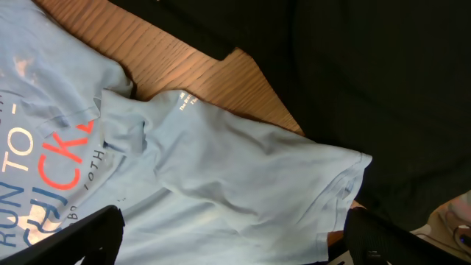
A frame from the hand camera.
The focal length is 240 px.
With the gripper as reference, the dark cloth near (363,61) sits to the right.
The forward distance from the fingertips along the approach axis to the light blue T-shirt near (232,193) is 8.3 inches.
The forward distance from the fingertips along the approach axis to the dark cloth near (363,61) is 9.5 inches.
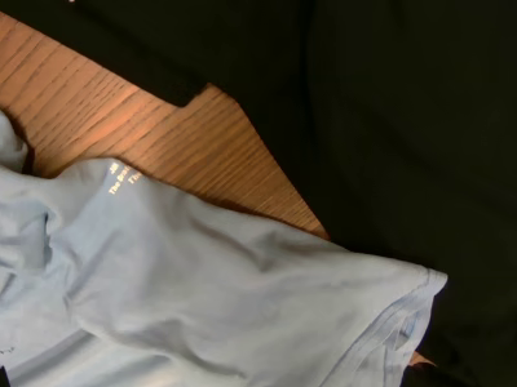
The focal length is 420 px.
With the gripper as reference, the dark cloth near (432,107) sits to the right.
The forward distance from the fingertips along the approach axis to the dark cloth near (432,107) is 9.5 inches.
